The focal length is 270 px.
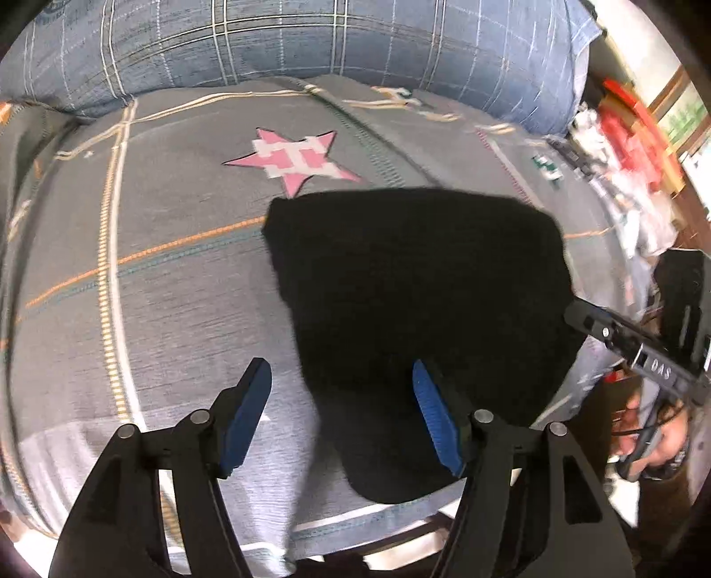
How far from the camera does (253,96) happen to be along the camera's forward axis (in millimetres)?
241

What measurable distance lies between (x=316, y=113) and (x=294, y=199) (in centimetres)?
12.8

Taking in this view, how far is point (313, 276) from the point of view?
0.510ft

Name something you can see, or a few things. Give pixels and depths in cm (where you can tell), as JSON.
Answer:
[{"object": "pants", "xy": [418, 311], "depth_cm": 15.1}, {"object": "blue plaid pillow", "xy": [311, 40]}, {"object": "bedspread", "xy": [146, 311], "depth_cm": 13.6}]

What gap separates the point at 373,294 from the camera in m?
0.152

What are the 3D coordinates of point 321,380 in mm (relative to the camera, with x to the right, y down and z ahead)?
(-11, 48, 142)

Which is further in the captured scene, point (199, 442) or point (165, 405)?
point (165, 405)

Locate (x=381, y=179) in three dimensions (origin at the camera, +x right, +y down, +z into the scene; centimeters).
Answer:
(3.1, -9.0, 20.6)

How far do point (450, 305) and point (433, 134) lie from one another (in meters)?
0.217

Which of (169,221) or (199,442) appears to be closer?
(199,442)

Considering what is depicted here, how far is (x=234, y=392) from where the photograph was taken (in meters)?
0.084

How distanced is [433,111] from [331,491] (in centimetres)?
41.9

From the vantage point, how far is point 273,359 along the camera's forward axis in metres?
0.144

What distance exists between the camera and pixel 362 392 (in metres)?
0.139

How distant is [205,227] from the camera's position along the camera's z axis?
163 mm

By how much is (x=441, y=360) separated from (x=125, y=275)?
0.206 metres

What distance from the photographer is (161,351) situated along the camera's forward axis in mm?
131

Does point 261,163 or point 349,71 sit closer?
point 261,163
